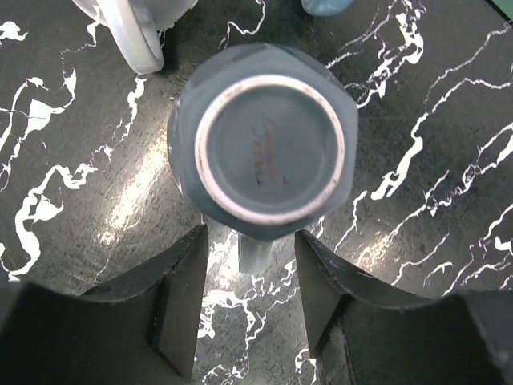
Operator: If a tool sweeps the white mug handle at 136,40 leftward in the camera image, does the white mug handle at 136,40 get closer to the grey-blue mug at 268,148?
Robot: No
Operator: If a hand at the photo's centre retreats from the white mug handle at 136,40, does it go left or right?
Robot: Right
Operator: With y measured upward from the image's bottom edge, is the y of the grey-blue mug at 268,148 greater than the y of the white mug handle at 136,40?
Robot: No
